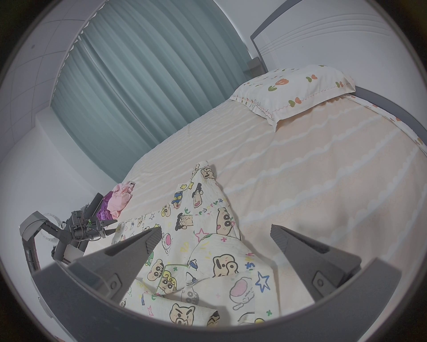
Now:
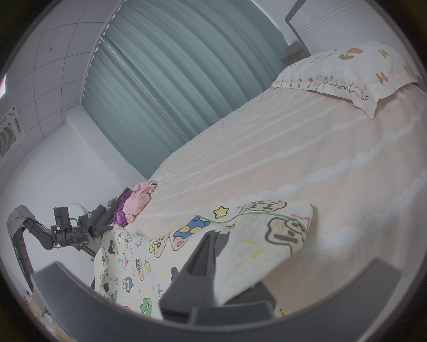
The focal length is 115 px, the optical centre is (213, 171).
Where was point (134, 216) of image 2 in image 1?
[118, 211]
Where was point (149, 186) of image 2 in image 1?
[128, 186]
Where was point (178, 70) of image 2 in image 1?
[150, 76]
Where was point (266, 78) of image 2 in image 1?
[228, 88]
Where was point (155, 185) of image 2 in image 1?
[133, 184]
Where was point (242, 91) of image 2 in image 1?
[207, 98]
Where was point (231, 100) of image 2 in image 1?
[198, 106]
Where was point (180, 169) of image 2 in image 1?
[155, 169]
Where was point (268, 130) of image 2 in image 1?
[217, 140]
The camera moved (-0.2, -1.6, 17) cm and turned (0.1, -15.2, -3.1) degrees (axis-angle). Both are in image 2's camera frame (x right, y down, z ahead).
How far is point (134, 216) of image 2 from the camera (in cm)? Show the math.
Match in image 1: (118, 211)
Lens distortion: too large to triangulate
Estimated depth ≈ 51.0 cm
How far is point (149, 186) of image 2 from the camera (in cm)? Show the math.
Match in image 1: (128, 186)
Lens distortion: too large to triangulate
Estimated depth ≈ 65.5 cm
